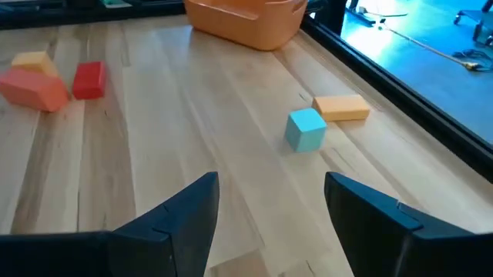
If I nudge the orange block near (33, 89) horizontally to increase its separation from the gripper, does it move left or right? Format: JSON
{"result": "left"}

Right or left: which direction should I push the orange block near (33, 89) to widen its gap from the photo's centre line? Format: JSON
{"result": "left"}

